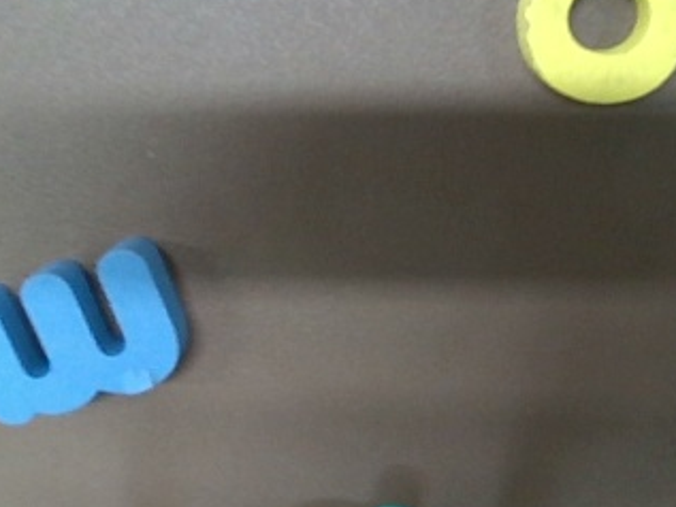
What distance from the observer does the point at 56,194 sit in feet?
0.45

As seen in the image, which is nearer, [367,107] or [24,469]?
[367,107]

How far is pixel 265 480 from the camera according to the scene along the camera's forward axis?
5.96 inches

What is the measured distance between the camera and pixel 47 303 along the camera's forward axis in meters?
0.14

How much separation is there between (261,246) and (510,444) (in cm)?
5.7

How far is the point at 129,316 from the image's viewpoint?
0.14m

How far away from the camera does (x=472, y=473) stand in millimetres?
149

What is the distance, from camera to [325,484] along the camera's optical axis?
0.495 feet

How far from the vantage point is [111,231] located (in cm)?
13.9

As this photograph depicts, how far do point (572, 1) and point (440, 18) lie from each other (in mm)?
20

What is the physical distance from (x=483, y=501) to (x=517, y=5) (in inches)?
3.44

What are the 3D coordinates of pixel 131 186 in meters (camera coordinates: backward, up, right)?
(-0.137, 0.011, -0.034)

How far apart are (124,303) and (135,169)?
0.02m

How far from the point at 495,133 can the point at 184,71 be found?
5.0 centimetres

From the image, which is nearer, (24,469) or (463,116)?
(463,116)

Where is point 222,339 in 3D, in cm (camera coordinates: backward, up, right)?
(-14.4, -1.5, -2.0)

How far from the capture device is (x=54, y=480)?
153 mm

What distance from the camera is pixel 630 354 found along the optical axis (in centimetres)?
14.1

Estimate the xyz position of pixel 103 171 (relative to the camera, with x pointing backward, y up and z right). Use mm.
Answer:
(-137, 13, -38)

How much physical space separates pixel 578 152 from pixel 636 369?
0.132 feet
